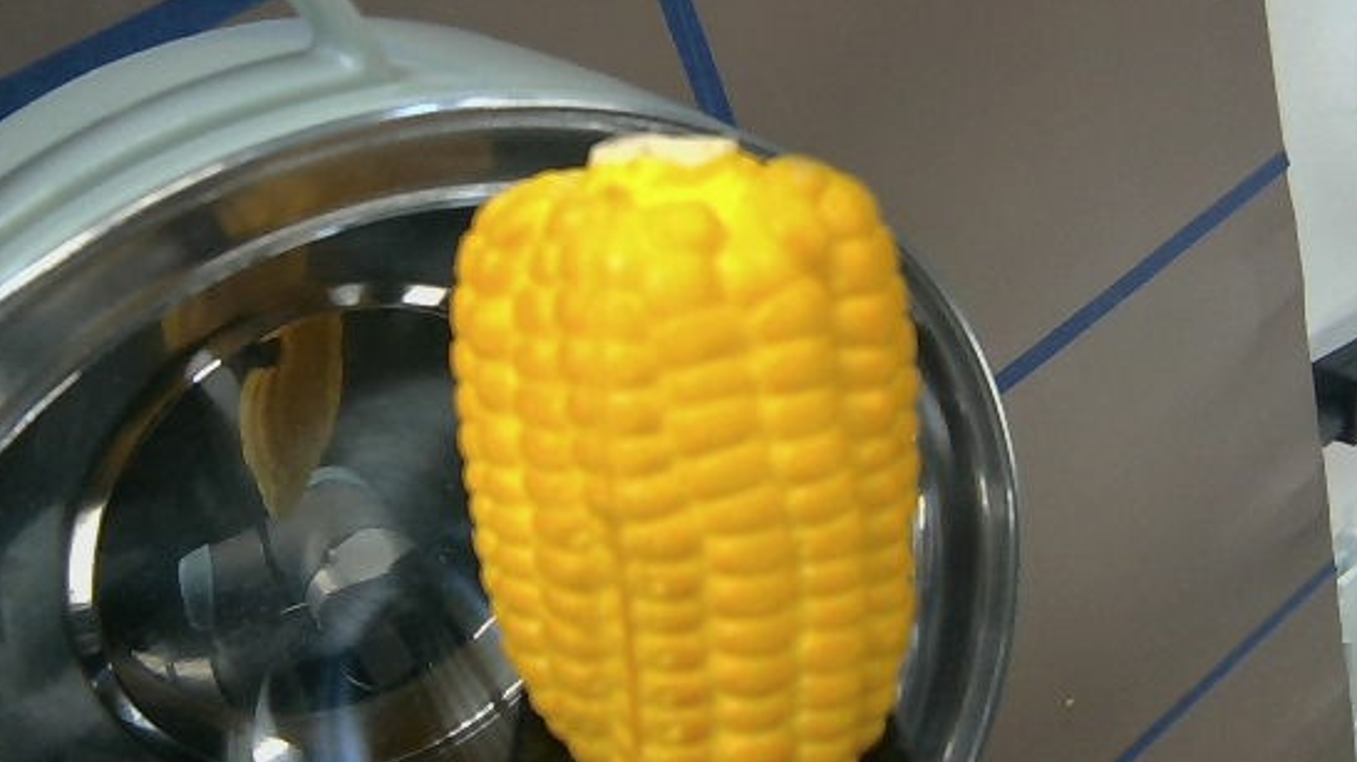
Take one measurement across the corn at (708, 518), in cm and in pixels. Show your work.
Actual size ~ 4.6 cm
Edges: (475, 518), (911, 518)
Size in pixels = 911 - 475 = 436 px
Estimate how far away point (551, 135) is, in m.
0.18
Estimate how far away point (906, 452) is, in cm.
11.9
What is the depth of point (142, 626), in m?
0.26
